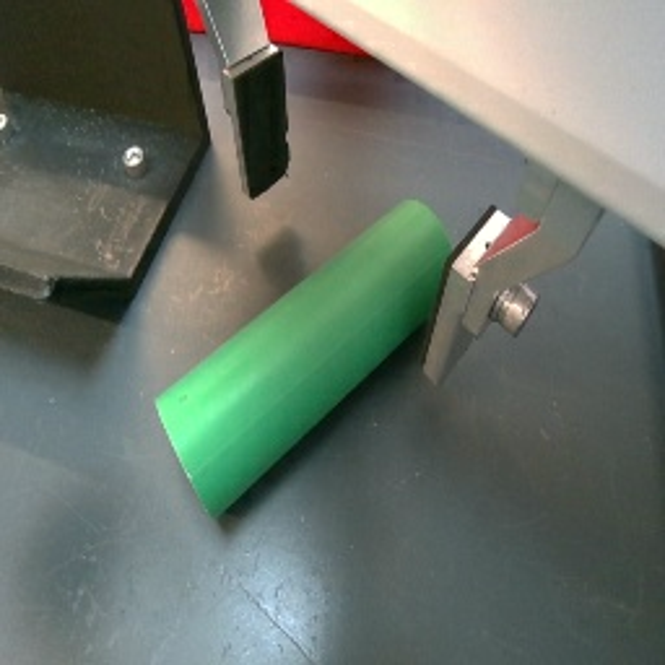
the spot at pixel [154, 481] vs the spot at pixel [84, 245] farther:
The spot at pixel [84, 245].
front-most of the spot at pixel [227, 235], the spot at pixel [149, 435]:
The spot at pixel [149, 435].
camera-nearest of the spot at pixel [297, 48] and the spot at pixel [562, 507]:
The spot at pixel [562, 507].
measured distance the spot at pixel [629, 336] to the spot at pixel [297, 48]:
8.1 in.
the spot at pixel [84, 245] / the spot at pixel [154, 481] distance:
3.4 in.
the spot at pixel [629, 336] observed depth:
6.1 in.
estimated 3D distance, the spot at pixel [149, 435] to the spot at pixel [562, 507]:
5.5 in.
